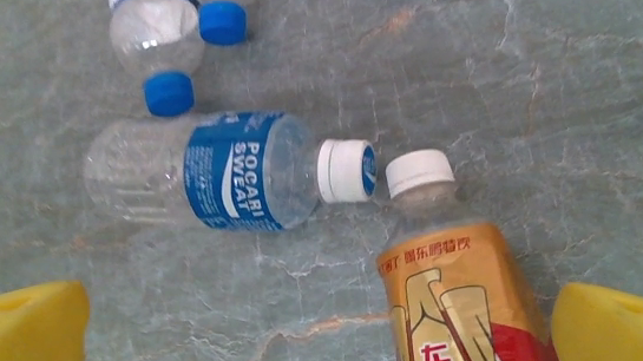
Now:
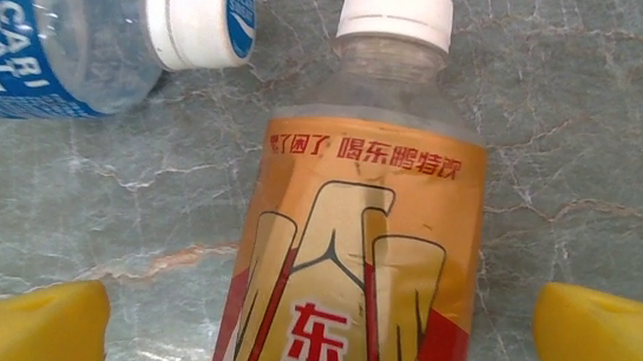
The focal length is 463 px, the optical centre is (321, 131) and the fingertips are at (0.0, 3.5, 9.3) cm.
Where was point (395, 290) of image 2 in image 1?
[462, 319]
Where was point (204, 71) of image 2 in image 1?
[345, 202]
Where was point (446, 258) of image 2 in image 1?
[486, 291]
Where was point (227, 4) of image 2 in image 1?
[362, 167]
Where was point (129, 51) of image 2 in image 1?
[304, 193]
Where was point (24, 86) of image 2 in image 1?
[251, 215]
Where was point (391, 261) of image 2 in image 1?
[453, 304]
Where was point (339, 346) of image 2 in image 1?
out of view
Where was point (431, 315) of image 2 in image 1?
[491, 325]
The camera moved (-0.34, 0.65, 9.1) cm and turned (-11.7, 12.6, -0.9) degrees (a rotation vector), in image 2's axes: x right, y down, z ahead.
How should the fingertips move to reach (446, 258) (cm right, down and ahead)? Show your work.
Same point in image 1: (486, 291)
Lens distortion: small
Without the rotation = (486, 291) rotated by (11.7, -12.6, 0.9) degrees = (371, 187)
Parallax in x = 371 - 446 = -75 px
Pixels from centre = 371 - 321 = 50 px
Depth = (focal length * move right - pixels from centre * move ahead) / parallax = (463 * (-0.34) - 50 * 9.1) / (-75) = (-157.42 - 455) / (-75) = -612.42 / (-75) = 8.2 cm
Right of the camera = (x - centre x) * depth / focal length = (446 - 321) * 8.2 / 463 = 2.2 cm
Down from the camera = (y - centre y) * depth / focal length = (258 - 131) * 8.2 / 463 = 2.2 cm
Offset = (right, down, depth) - fingertips = (2.2, 2.2, 8.2) - (0.0, 3.5, 9.3) = (2.2, -1.3, -1.1) cm
Would closing now pinch that exact spot? maybe
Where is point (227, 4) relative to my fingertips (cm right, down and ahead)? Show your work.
Same point in image 1: (362, 167)
Lens distortion: small
Without the rotation = (362, 167) rotated by (11.7, -12.6, 0.9) degrees = (259, 71)
Parallax in y = 71 - 4 = 67 px
Pixels from centre = 71 - 131 = -60 px
Depth = (focal length * move down - pixels from centre * move ahead) / parallax = (463 * 0.65 - (-60) * 9.1) / 67 = (300.95 - (-546)) / 67 = 846.95 / 67 = 12.6 cm
Right of the camera = (x - centre x) * depth / focal length = (227 - 321) * 12.6 / 463 = -2.6 cm
Down from the camera = (y - centre y) * depth / focal length = (4 - 131) * 12.6 / 463 = -3.5 cm
Offset = (right, down, depth) - fingertips = (-2.6, -3.5, 12.6) - (0.0, 3.5, 9.3) = (-2.6, -7.0, 3.3) cm
Would closing now pinch that exact spot? no
